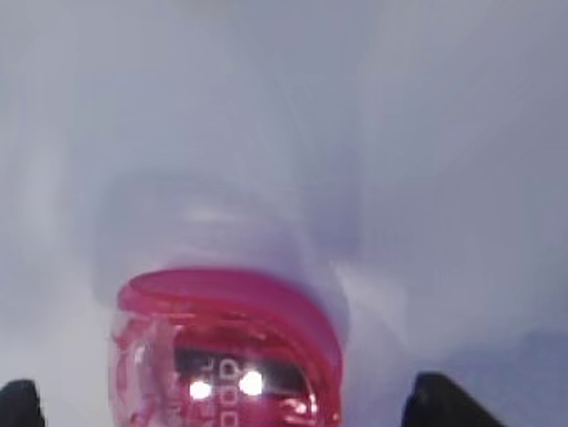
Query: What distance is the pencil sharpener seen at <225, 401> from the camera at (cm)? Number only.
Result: 13.7
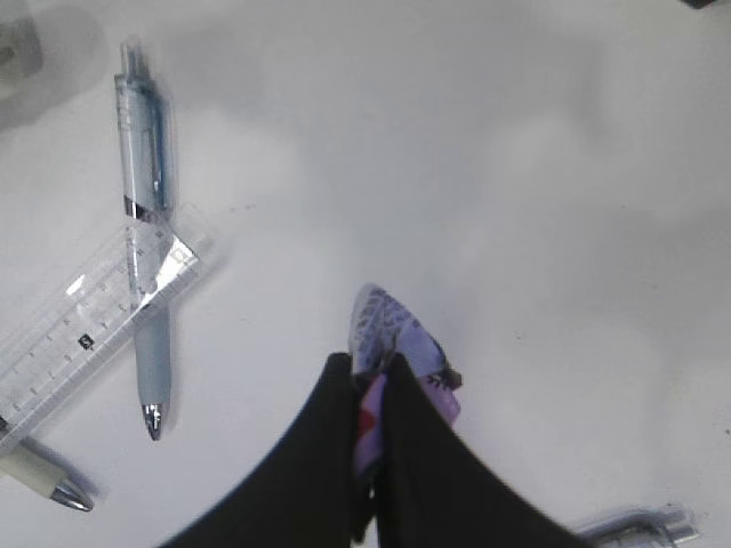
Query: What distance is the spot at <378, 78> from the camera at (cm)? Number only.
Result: 20.4
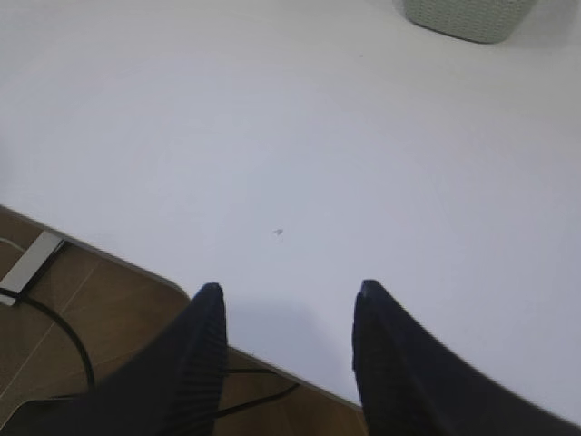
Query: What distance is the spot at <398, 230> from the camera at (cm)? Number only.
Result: 36.4
